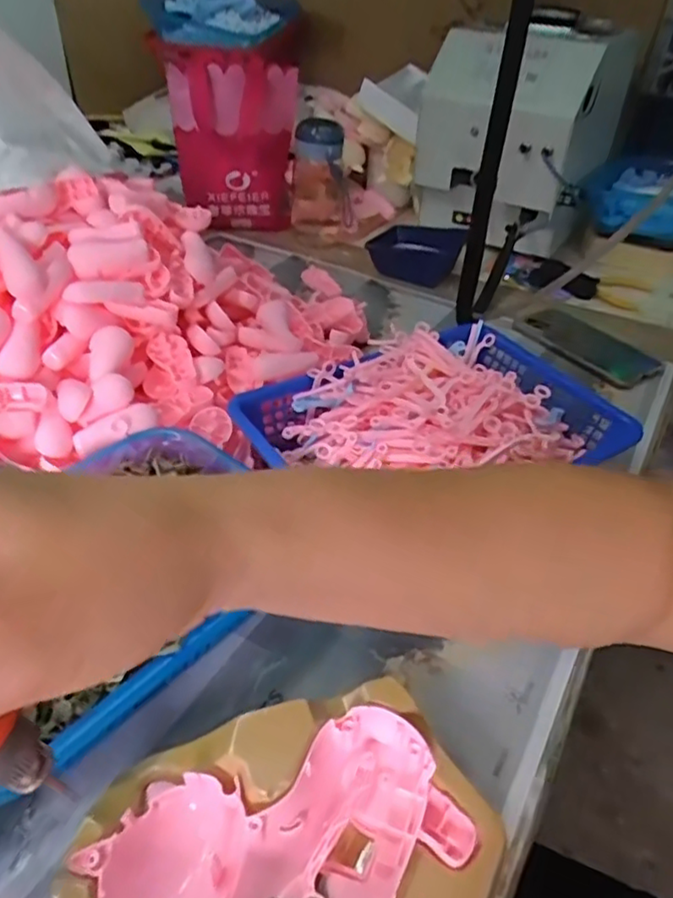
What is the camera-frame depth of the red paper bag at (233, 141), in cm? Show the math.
Opposite edges: (223, 49), (223, 228)
Real size across the view ≈ 25.9 cm
Apparent size = 228 - 49 = 179 px
Focal length ≈ 630 px
Distance = focal length · real size / apparent size = 630 · 25.9 / 179 = 91.2 cm
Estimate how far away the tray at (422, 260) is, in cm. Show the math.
Opposite edges: (365, 246), (460, 252)
Real size across the view ≈ 13.5 cm
Apparent size = √((460 - 365)² + (252 - 246)²) = 95 px
Distance = focal length · real size / apparent size = 630 · 13.5 / 95 = 89.5 cm
